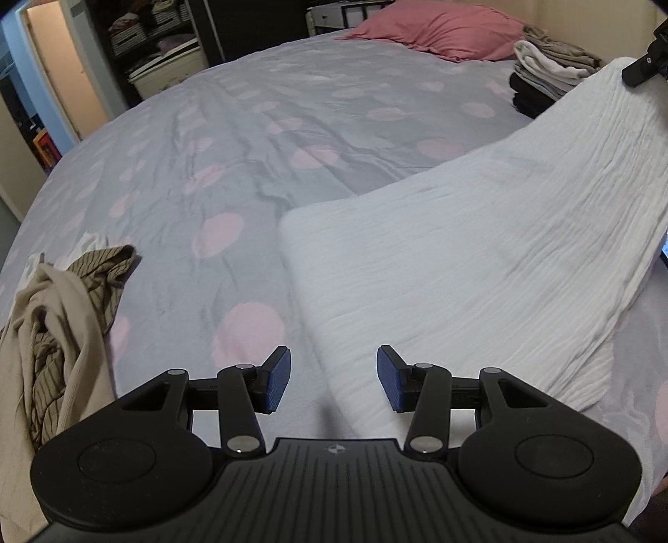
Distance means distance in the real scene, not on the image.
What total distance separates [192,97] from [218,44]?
54.44 inches

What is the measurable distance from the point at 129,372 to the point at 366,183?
341 millimetres

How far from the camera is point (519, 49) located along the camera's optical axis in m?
0.38

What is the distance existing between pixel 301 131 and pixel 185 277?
0.32 m

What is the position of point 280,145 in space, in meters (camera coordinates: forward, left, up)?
(0.465, 0.087, 0.214)

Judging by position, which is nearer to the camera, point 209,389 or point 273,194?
point 209,389

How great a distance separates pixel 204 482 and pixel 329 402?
183 millimetres

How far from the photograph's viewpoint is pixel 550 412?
6.1 cm

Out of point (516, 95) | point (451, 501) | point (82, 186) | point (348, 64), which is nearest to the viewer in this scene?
point (451, 501)

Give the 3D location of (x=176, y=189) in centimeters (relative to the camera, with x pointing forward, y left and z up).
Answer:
(44.2, 25.3, 14.4)

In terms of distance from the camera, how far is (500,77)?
1.926 feet

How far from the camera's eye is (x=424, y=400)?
0.08 meters

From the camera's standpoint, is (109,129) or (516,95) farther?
(109,129)

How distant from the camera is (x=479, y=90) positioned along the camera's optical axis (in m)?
0.54

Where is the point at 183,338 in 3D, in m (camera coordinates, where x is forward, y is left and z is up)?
(0.272, 0.144, -0.056)

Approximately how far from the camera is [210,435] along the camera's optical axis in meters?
0.21

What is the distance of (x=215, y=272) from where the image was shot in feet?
1.03

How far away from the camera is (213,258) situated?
32.9 cm

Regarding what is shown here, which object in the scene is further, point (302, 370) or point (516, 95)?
point (516, 95)

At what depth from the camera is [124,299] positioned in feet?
1.03

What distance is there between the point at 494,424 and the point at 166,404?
84mm

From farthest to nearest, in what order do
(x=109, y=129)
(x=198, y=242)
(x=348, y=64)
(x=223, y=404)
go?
(x=109, y=129) → (x=348, y=64) → (x=198, y=242) → (x=223, y=404)

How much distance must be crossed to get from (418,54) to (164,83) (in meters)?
1.92
